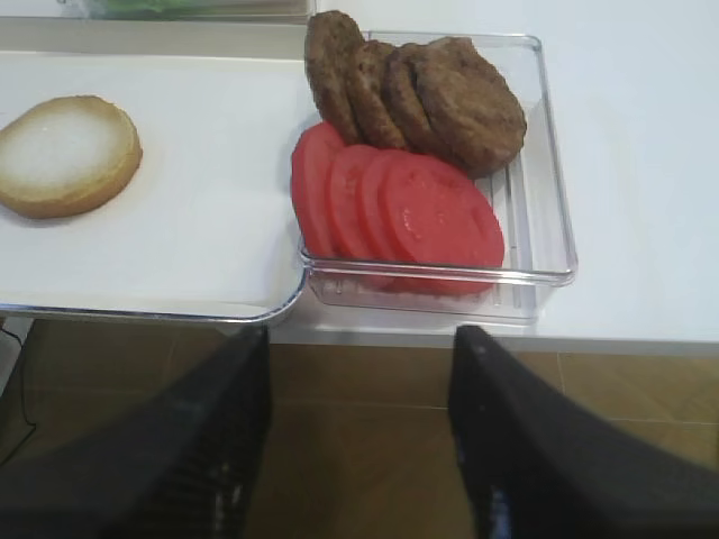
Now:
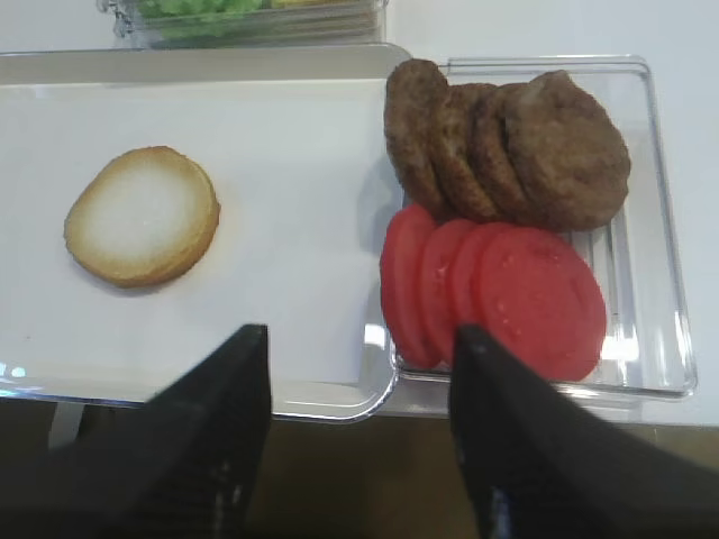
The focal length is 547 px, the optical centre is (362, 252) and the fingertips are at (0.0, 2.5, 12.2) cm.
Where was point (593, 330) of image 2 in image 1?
[492, 255]
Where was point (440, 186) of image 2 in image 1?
[355, 119]
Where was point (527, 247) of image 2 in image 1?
[432, 173]
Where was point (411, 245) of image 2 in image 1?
[322, 155]
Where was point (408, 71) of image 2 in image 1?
[329, 14]
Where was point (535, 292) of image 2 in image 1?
[438, 211]
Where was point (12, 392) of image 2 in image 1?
out of view
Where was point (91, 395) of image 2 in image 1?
out of view
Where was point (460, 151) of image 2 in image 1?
[374, 86]
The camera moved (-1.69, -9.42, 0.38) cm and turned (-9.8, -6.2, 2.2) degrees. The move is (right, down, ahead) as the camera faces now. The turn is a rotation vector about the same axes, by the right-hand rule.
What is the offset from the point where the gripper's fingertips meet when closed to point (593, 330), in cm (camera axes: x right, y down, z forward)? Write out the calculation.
In image 1: (492, 255)
Lens distortion: small
Without the rotation = (492, 255) rotated by (9.8, 6.2, -2.2) degrees = (557, 153)
Parallax in y = 153 - 330 = -177 px
Pixels from centre = 153 - 252 = -99 px
Depth = (focal length × move down - pixels from centre × move ahead) / parallax = (547 × (-9.42) - (-99) × 0.38) / (-177) = (-5152.74 - (-37.62)) / (-177) = -5115.12 / (-177) = 28.9 cm
Right of the camera = (x - centre x) × depth / focal length = (593 - 362) × 28.9 / 547 = 12.2 cm
Down from the camera = (y - centre y) × depth / focal length = (330 - 252) × 28.9 / 547 = 4.1 cm
Offset = (right, down, depth) - fingertips = (12.2, 4.1, 28.9) - (0.0, 2.5, 12.2) = (12.2, 1.6, 16.7) cm
Would closing now pinch that exact spot? no
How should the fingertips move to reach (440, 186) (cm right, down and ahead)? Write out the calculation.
In image 1: (355, 119)
Lens distortion: small
Without the rotation = (355, 119) rotated by (9.8, 6.2, -2.2) degrees = (409, 13)
Parallax in y = 13 - 186 = -173 px
Pixels from centre = 13 - 252 = -239 px
Depth = (focal length × move down - pixels from centre × move ahead) / parallax = (547 × (-9.42) - (-239) × 0.38) / (-173) = (-5152.74 - (-90.82)) / (-173) = -5061.92 / (-173) = 29.3 cm
Right of the camera = (x - centre x) × depth / focal length = (440 - 362) × 29.3 / 547 = 4.2 cm
Down from the camera = (y - centre y) × depth / focal length = (186 - 252) × 29.3 / 547 = -3.5 cm
Offset = (right, down, depth) - fingertips = (4.2, -3.5, 29.3) - (0.0, 2.5, 12.2) = (4.2, -6.0, 17.1) cm
Would closing now pinch that exact spot? no
